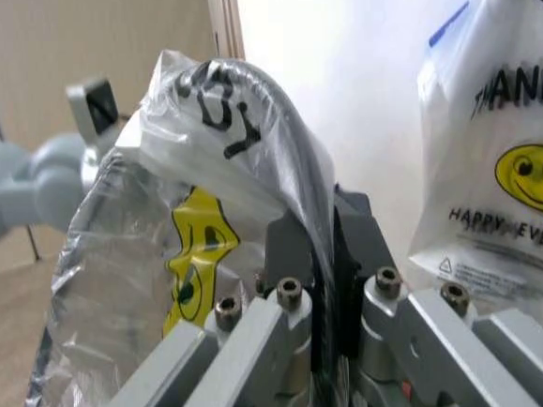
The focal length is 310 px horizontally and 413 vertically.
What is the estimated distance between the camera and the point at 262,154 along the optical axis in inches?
5.47

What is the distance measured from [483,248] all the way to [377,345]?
43.0 cm

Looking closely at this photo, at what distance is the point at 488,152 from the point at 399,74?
175 millimetres

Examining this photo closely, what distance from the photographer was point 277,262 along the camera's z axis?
0.326 feet

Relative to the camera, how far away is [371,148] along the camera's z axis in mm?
598

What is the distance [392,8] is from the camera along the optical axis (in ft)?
1.64

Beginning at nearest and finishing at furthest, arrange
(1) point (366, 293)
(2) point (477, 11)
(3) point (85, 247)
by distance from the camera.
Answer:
(1) point (366, 293), (3) point (85, 247), (2) point (477, 11)

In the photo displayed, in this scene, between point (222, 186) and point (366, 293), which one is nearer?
point (366, 293)

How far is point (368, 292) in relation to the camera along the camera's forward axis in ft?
0.29

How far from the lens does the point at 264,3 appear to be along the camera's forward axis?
31.80 inches

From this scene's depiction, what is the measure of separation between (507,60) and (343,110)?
30.9cm

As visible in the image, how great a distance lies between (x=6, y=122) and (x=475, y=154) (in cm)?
216.3

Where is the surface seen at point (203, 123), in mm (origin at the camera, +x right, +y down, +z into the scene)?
(-35, -31, 160)

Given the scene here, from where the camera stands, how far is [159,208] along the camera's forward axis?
0.622 feet

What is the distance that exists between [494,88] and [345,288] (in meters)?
0.40

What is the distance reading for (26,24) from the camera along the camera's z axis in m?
1.65

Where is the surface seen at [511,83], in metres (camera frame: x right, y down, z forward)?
(0.300, -0.112, 0.369)

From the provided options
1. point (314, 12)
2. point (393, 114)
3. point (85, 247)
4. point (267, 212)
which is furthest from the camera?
point (314, 12)

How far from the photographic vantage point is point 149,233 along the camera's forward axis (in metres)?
0.19

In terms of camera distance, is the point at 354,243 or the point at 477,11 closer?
the point at 354,243

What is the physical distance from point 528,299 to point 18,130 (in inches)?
86.96

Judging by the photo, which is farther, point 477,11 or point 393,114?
point 393,114

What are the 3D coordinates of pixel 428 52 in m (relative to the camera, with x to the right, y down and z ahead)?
(0.206, -0.148, 0.393)
